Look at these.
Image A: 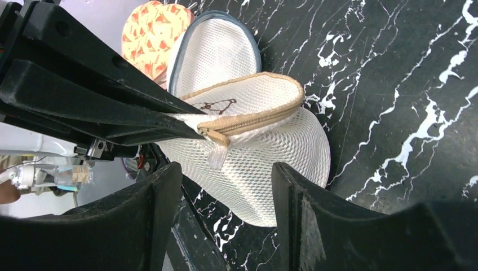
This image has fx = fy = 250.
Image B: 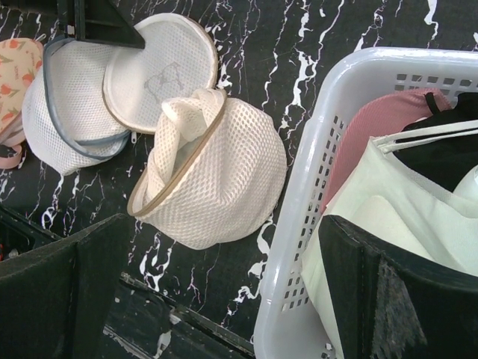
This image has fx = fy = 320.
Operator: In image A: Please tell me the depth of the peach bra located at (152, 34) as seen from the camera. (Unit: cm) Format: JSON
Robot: {"estimate_cm": 54.9}
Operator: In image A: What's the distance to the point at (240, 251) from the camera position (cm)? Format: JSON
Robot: {"estimate_cm": 35.7}
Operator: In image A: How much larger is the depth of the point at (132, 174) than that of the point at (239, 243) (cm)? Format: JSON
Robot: {"estimate_cm": 26.5}
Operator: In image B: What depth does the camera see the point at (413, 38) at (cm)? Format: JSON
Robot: {"estimate_cm": 32.3}
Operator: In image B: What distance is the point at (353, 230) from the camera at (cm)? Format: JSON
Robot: {"estimate_cm": 12.0}
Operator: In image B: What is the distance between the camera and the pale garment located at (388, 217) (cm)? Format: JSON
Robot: {"estimate_cm": 21.0}
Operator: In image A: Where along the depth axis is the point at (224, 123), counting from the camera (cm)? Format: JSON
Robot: {"estimate_cm": 16.6}
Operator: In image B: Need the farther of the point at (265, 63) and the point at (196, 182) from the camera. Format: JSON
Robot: {"estimate": "point at (265, 63)"}
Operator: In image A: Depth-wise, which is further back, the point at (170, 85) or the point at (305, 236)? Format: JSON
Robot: {"estimate": "point at (170, 85)"}
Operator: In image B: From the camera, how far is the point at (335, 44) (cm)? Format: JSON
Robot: {"estimate_cm": 35.4}
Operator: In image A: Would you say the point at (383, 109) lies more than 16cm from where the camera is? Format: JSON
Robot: {"estimate": true}
